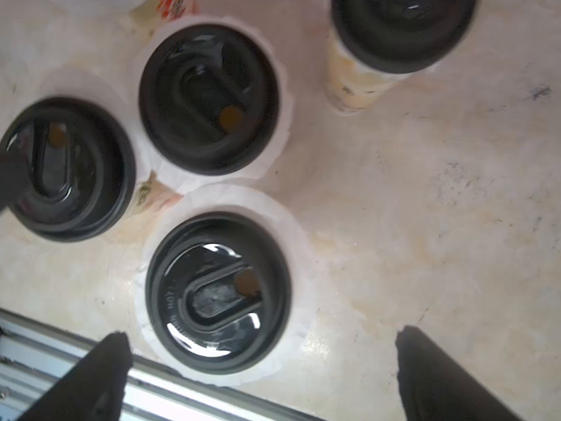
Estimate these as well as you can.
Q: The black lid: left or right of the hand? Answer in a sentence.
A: Compared with the jaws, the black lid is off to the left.
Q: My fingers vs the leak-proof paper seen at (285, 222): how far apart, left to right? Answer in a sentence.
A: The lateral offset of the leak-proof paper from the gripper fingertips is 1.5 cm to the right.
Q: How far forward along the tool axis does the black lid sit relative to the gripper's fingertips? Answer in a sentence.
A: Moving straight along its axis, the tool tip reaches the level of the black lid after 6.9 cm.
